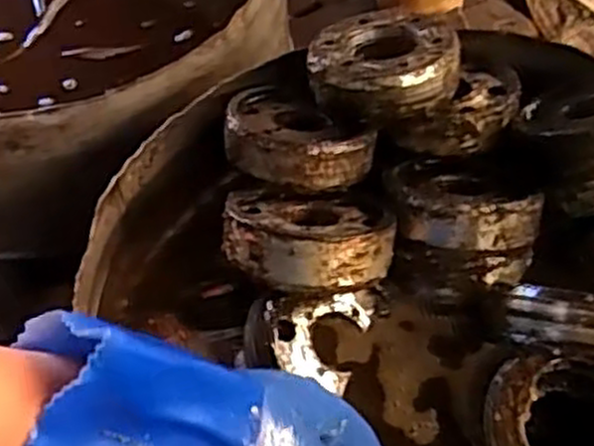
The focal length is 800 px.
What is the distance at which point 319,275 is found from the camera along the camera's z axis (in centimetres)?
52.5

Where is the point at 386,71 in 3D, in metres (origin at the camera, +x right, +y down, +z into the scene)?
(0.067, -0.113, 0.589)

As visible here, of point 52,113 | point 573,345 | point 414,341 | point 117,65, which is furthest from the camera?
point 117,65

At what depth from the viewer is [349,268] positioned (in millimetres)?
530

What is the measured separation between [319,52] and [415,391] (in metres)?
0.269

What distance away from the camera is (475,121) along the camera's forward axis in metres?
0.618

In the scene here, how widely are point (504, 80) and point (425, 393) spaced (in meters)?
0.276

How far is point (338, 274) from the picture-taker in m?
0.528

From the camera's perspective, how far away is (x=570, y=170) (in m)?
0.585

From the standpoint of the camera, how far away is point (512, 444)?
0.487 m

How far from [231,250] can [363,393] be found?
0.437 feet

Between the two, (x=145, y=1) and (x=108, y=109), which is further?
(x=145, y=1)

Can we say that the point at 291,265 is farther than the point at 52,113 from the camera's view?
No

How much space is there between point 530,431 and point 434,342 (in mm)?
87

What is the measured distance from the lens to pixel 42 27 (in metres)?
0.828

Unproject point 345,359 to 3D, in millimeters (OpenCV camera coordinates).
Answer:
(34, 96, 565)

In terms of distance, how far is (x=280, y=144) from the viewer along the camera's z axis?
1.914ft

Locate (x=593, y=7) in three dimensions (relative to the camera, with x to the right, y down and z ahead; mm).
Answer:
(423, -308, 1138)

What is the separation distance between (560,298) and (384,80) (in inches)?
7.94

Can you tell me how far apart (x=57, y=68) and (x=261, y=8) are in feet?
0.736

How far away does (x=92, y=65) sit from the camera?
0.805m

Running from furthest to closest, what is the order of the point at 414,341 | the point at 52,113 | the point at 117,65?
the point at 117,65 > the point at 52,113 > the point at 414,341

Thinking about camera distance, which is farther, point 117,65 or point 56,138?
point 117,65
